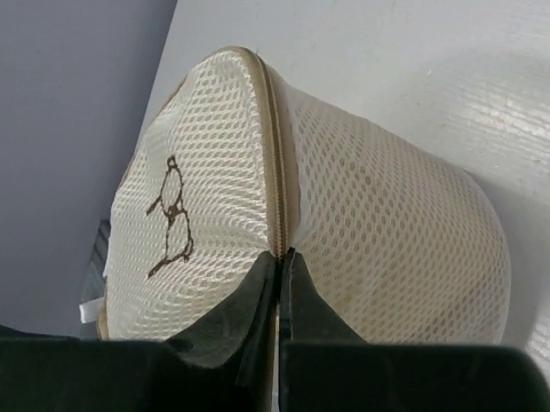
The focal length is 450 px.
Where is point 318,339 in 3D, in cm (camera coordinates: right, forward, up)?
(0.8, 7.8, -2.3)

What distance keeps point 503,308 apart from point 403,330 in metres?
0.079

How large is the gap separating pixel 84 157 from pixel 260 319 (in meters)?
0.645

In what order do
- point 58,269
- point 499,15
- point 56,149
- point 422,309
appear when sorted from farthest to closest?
point 58,269 > point 56,149 > point 499,15 > point 422,309

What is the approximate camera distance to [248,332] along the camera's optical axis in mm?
83

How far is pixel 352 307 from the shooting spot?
0.530ft

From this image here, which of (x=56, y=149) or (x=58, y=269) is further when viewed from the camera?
(x=58, y=269)

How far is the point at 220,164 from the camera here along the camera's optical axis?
17.4 centimetres

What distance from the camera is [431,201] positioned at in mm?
195

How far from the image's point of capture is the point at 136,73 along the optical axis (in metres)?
0.656

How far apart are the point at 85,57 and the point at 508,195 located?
56.4cm

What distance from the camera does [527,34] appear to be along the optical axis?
0.248 metres

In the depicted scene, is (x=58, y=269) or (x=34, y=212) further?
(x=58, y=269)

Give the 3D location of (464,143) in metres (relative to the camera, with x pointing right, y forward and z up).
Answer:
(0.117, 0.271, 0.038)

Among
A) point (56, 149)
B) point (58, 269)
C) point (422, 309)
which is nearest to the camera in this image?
point (422, 309)

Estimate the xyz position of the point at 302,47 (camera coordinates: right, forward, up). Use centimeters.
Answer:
(2.5, 39.9, 14.1)

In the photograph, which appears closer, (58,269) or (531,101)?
(531,101)

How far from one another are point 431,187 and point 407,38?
0.157m

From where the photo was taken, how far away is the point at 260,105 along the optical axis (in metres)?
0.163

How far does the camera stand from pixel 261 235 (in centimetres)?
14.9

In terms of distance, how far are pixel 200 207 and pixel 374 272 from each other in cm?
7.2

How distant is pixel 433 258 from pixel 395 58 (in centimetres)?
18.5

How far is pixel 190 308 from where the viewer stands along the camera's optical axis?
179 millimetres
